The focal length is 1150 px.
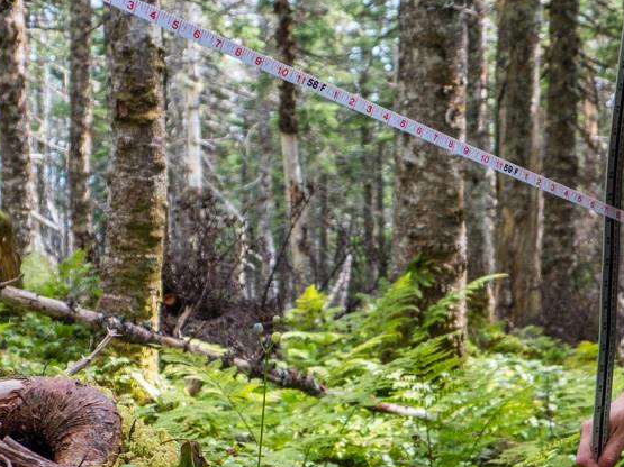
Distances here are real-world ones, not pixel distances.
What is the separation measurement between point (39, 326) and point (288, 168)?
7.71 meters

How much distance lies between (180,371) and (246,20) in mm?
22750

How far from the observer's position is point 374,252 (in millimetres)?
13800

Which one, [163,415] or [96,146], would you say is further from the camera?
[96,146]

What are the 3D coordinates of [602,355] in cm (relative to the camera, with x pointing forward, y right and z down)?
(256, 64, 27)

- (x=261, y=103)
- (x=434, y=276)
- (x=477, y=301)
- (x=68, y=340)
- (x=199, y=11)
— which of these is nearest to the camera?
(x=68, y=340)

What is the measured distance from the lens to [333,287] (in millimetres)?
12197

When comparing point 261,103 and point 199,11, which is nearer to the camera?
point 199,11

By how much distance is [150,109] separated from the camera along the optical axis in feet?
22.9

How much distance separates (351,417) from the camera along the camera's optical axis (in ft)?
15.5

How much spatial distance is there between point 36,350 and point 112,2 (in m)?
4.53

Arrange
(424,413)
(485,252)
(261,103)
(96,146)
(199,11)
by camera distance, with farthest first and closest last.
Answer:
1. (96,146)
2. (261,103)
3. (199,11)
4. (485,252)
5. (424,413)

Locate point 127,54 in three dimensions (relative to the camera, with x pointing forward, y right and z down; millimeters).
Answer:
(6925, -1123, -1088)

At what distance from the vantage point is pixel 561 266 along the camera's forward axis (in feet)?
43.3

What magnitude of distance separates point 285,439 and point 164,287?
4.75 metres

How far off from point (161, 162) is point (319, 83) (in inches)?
158

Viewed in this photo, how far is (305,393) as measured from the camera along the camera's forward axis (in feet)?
19.2

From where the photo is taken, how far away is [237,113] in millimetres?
38289

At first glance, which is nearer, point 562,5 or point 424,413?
point 424,413

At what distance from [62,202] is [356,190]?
9.42 m

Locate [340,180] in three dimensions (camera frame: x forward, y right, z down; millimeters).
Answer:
(37447, 885, -1742)

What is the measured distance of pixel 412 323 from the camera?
798 centimetres

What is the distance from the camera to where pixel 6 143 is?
12854 mm
